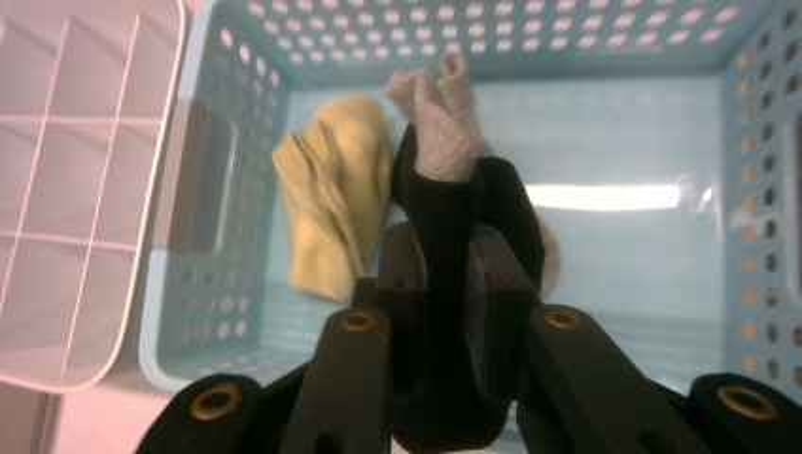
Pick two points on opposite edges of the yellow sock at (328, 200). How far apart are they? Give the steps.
Real size ~ 6.1 cm
Endpoints: (285, 206), (388, 192)
Size in pixels = sqrt((388 - 285)**2 + (206 - 192)**2) = 104 px
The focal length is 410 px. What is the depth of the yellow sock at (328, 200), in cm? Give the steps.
Depth = focal length * real size / size in pixels = 410 * 6.1 / 104 = 24.0 cm
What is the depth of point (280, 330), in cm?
27.1
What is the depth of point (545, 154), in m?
0.25
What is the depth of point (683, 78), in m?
0.23
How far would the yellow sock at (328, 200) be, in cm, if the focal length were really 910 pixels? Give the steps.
Depth = focal length * real size / size in pixels = 910 * 6.1 / 104 = 53.4 cm
